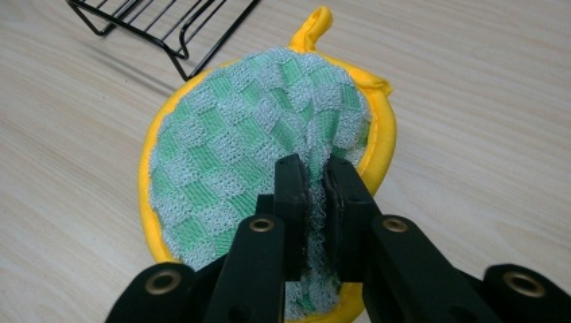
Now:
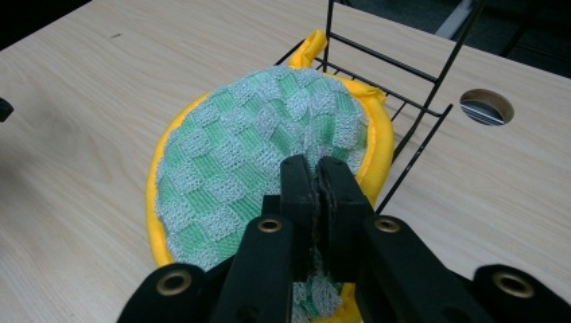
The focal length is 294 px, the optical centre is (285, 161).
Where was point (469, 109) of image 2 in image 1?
out of view
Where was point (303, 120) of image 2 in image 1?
moved
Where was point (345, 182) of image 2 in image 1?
on the gripper
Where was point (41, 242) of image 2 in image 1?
out of view
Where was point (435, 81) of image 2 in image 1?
out of view
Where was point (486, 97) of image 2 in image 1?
out of view
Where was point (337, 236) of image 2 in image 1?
on the gripper
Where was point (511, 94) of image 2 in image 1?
out of view
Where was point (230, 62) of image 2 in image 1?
out of view
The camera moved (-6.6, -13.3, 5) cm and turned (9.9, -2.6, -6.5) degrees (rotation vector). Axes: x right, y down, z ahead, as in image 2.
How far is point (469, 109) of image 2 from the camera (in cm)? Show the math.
Match in image 1: out of view, so can't triangulate
Depth: about 31.2 cm
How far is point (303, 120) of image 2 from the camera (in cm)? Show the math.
Match in image 1: it moved, so can't triangulate
Depth: about 12.5 cm
